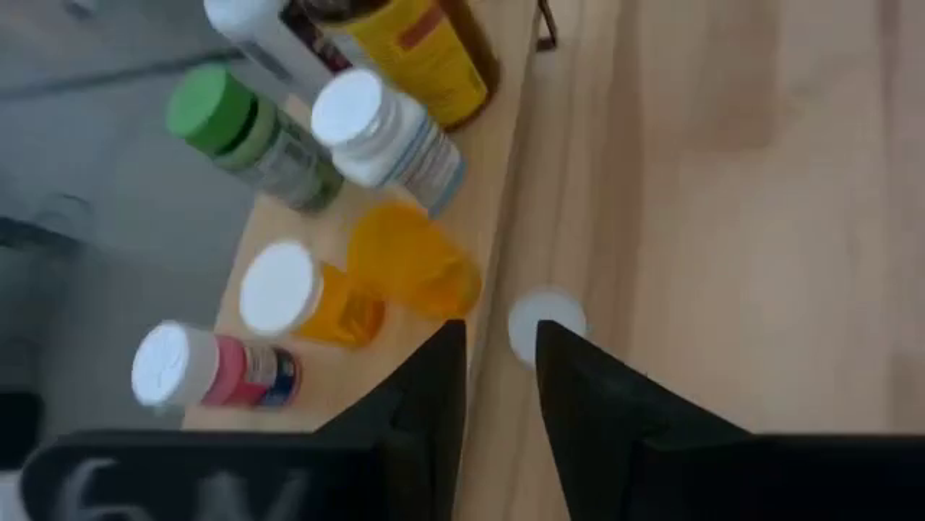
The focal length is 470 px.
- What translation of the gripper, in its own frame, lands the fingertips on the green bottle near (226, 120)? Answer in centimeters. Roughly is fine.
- Move 13 cm left, 4 cm up and 15 cm forward.
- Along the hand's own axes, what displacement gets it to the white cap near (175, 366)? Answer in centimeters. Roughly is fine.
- The TCP reaches the white cap near (175, 366) after a tool-frame translation of 14 cm left, 6 cm down and 9 cm forward.
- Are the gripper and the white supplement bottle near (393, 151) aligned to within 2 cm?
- no
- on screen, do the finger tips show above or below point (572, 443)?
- The finger tips appear above point (572, 443) in the frame.
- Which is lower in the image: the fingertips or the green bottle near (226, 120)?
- In the image, the fingertips appear lower than the green bottle near (226, 120).
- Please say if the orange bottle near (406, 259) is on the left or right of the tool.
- For the orange bottle near (406, 259), it's left.
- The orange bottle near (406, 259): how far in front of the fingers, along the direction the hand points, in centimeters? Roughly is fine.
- 10 cm forward.
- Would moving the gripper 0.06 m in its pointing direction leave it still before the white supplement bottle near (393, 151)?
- yes
